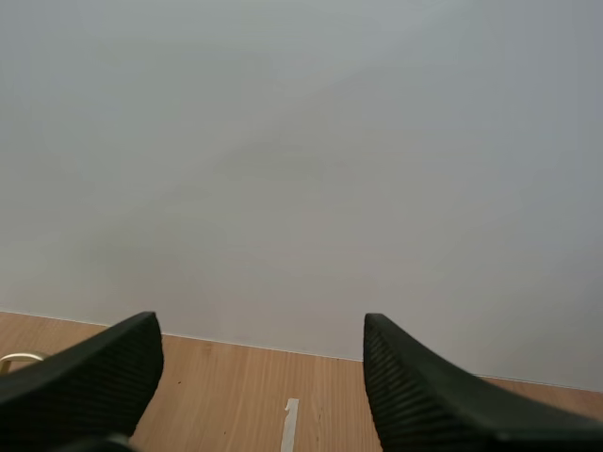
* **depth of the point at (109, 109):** 273 mm.
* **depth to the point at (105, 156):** 301 mm.
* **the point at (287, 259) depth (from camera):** 354 mm.
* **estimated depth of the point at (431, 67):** 231 mm.
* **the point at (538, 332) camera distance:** 380 mm.
